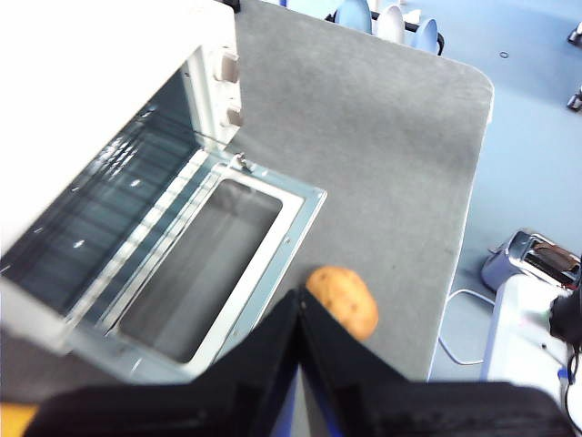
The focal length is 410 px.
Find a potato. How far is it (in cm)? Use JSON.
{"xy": [338, 287], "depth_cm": 45.2}
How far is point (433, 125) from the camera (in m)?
0.64
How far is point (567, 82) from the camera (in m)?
1.85
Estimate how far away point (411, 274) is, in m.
0.52
